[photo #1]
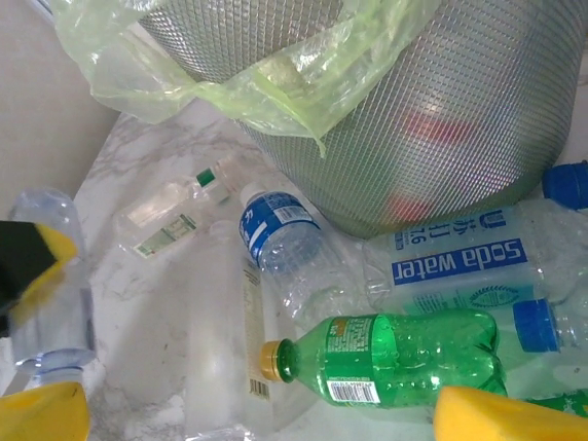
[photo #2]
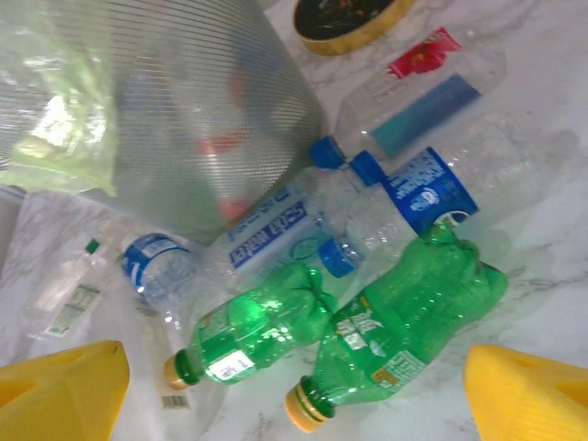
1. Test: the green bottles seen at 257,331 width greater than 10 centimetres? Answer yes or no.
no
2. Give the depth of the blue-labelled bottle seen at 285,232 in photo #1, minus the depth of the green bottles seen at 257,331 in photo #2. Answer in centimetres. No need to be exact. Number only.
7
